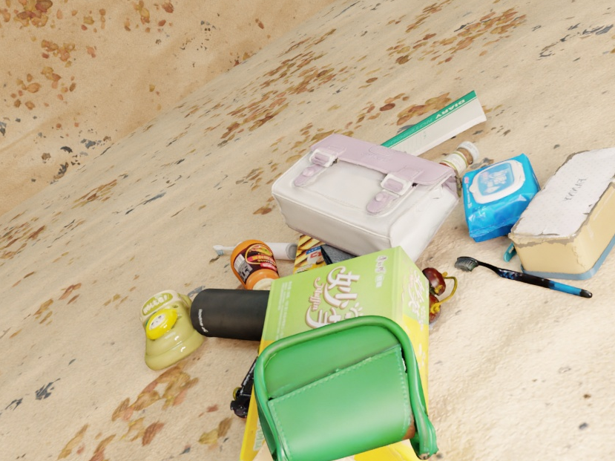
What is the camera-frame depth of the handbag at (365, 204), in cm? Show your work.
Edge pixels: (282, 173), (443, 222)
Actual size parallel to the image plane ≈ 21.3 cm
Size in pixels = √((443 - 282)² + (222 - 173)²) = 168 px
Focal length ≈ 680 px
Depth = focal length × actual size / size in pixels = 680 × 21.3 / 168 = 86.2 cm
